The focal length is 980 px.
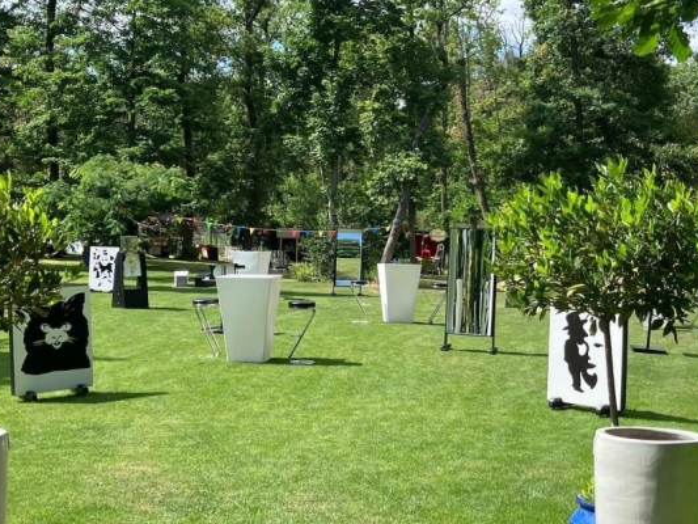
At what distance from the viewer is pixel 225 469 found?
6.55 meters

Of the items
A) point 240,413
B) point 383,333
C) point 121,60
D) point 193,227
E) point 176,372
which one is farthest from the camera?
point 193,227

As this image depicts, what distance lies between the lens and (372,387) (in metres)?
10.5

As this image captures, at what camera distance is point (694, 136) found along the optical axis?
38.1 meters

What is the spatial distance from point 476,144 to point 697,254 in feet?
141

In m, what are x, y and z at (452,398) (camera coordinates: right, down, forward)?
(1.04, 1.38, 9.91)

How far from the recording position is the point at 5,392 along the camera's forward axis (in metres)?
9.85

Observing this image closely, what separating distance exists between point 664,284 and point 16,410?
593 cm

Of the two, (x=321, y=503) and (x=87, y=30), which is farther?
(x=87, y=30)

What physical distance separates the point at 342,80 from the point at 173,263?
10.1 meters

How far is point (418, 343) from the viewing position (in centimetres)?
1521

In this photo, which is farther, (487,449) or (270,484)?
(487,449)

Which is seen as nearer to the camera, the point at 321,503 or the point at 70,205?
the point at 321,503

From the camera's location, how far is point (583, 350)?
30.8ft

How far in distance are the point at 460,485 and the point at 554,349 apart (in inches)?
138

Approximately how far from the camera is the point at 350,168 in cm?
4964

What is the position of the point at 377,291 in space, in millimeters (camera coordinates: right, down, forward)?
(880, 901, 30056)

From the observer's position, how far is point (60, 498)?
5.72 meters

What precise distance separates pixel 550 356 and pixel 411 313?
960cm

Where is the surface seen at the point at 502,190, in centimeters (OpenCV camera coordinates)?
(624, -291, 4014)

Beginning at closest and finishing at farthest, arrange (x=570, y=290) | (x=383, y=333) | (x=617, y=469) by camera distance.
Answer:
(x=617, y=469)
(x=570, y=290)
(x=383, y=333)

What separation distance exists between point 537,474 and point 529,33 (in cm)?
3428

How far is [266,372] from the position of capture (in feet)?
37.6
